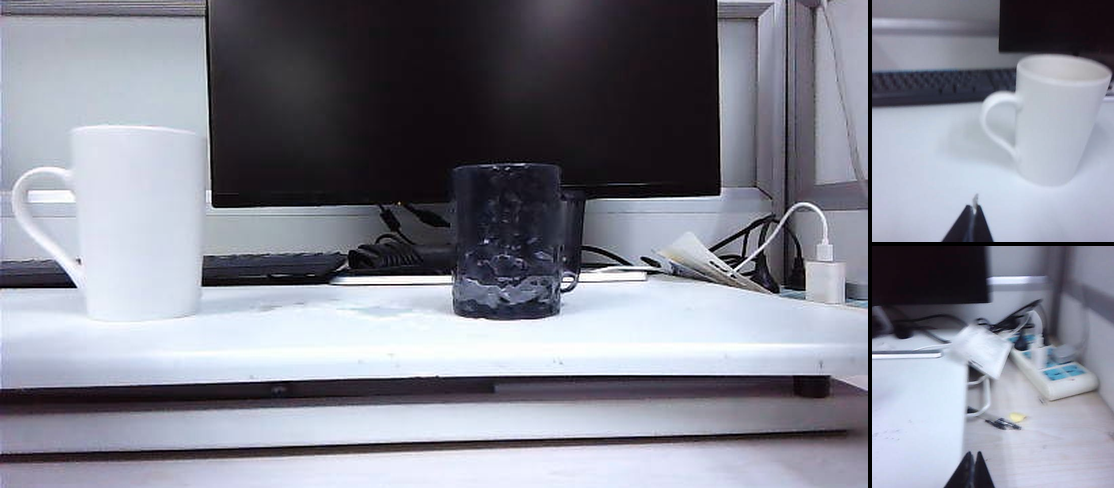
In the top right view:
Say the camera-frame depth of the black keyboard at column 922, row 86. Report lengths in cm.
It's roughly 42.0 cm from the lens.

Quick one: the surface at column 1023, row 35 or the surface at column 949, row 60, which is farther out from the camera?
the surface at column 949, row 60

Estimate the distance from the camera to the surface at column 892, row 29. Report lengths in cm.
It's roughly 55.4 cm from the lens.

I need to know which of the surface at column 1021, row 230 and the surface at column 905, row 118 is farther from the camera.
The more distant is the surface at column 905, row 118.

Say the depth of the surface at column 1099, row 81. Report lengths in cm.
It's roughly 18.4 cm from the lens.

